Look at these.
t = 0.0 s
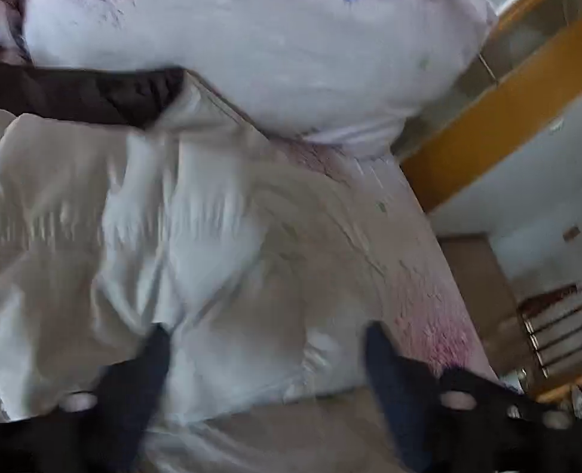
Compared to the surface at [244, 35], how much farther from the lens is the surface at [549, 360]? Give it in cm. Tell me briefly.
Approximately 291.8 cm.
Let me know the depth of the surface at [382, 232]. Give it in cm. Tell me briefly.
About 49.5 cm.
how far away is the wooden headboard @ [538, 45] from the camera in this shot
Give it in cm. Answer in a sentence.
It's roughly 121.4 cm from the lens.
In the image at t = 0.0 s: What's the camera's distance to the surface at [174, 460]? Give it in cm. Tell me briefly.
15.2 cm from the camera.
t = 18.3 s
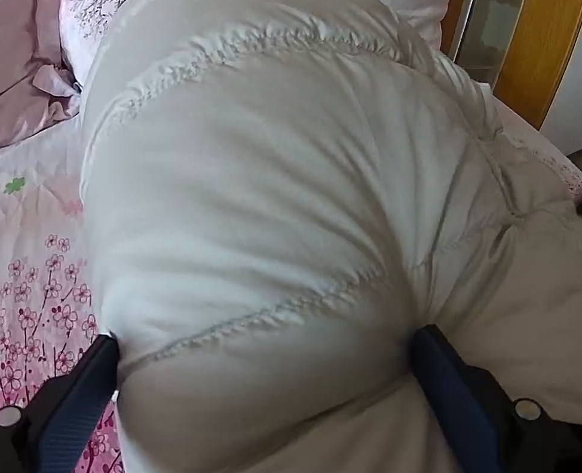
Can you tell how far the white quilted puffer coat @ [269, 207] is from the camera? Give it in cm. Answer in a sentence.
It's 9.7 cm away.
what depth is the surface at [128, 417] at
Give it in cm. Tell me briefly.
9.3 cm.
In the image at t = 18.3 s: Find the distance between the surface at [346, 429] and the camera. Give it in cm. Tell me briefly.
Estimated at 8.8 cm.
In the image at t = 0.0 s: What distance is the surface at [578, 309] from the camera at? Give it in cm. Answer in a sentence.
Its depth is about 302.8 cm.
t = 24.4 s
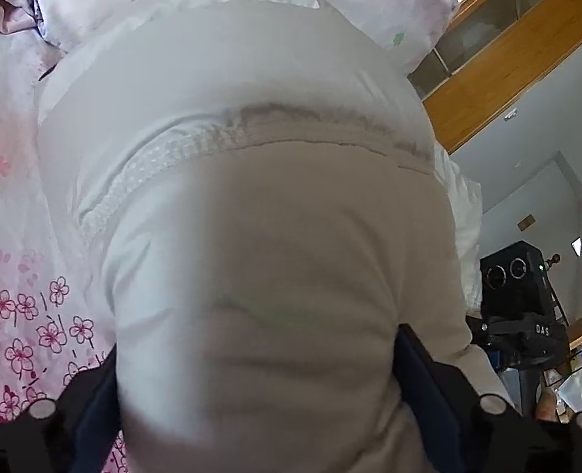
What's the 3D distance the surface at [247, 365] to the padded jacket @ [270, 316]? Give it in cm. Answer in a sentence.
They're about 1.3 cm apart.
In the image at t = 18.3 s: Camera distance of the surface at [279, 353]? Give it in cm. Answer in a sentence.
I'd say 9.1 cm.
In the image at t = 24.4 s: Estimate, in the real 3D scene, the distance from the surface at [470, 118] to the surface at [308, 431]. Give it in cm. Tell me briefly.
Around 175.0 cm.
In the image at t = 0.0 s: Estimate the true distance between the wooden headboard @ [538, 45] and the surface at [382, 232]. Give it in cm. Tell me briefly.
Around 150.1 cm, point to point.
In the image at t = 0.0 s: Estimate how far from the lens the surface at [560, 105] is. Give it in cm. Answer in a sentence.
Its depth is about 119.5 cm.
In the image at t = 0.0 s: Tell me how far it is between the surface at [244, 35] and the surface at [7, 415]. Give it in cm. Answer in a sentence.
They're about 31.3 cm apart.
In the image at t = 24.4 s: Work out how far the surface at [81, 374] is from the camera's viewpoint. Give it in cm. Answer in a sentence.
That's 8.3 cm.
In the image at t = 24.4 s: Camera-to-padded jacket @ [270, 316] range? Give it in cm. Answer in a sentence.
The padded jacket @ [270, 316] sits about 8.4 cm away.
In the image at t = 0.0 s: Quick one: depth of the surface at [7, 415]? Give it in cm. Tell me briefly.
Close to 11.4 cm.
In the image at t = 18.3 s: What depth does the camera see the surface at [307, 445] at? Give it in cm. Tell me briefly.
Looks like 8.3 cm.
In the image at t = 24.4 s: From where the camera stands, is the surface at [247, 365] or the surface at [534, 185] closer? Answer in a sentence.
It's the surface at [247, 365].
